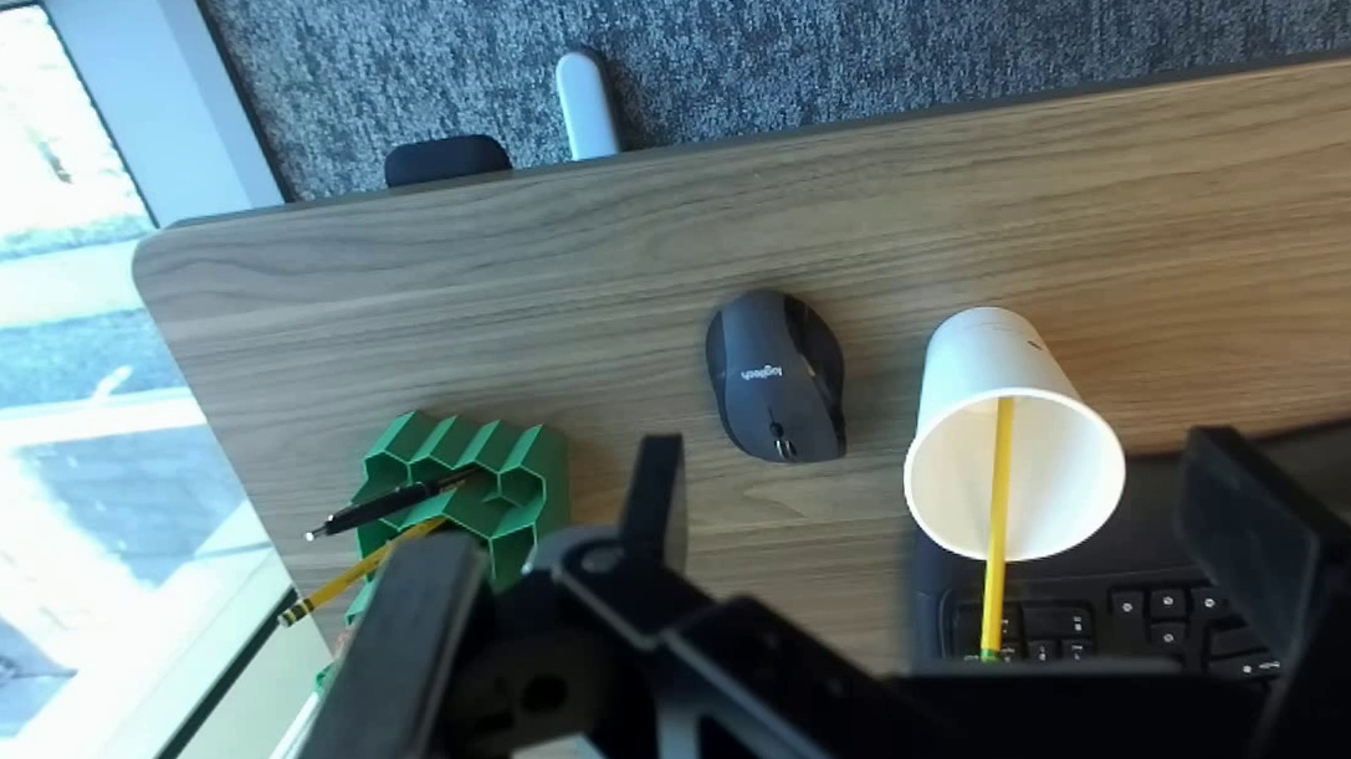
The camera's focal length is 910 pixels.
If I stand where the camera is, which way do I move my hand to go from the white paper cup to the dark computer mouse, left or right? left
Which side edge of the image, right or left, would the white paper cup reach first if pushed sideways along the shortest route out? right
